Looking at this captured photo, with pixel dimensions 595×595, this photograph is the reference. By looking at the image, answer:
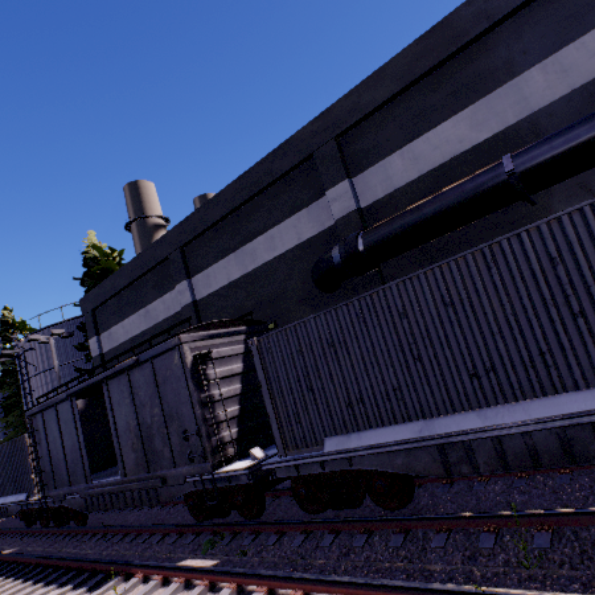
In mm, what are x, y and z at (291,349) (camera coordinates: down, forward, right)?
(1089, 8929, -82)

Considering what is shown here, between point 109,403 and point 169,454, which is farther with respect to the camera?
point 109,403

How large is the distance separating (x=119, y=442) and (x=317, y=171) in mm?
10455

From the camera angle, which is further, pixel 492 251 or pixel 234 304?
pixel 234 304

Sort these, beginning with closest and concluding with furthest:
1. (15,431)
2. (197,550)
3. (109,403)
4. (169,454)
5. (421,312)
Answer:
1. (421,312)
2. (197,550)
3. (169,454)
4. (109,403)
5. (15,431)

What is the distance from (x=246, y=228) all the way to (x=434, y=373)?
11330 mm

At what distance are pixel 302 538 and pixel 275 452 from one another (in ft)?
7.13

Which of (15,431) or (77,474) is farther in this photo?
(15,431)

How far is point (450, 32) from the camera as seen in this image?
35.5ft

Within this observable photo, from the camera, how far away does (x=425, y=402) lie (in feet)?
22.9

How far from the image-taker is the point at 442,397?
676 cm

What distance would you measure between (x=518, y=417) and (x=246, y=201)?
1285cm

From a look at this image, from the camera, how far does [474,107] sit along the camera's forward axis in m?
10.7

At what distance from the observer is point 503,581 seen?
500cm

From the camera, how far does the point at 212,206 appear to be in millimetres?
17472

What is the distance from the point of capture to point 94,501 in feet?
48.2

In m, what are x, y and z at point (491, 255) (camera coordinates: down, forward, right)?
(-0.63, 6.15, 2.95)

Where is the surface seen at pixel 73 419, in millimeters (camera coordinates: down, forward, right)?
(4100, 14977, -7435)

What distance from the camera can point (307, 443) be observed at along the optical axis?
345 inches

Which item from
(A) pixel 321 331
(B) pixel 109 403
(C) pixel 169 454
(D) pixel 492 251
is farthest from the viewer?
(B) pixel 109 403

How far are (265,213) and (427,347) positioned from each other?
10399mm

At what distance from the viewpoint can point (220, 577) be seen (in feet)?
24.3

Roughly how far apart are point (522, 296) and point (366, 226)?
751cm
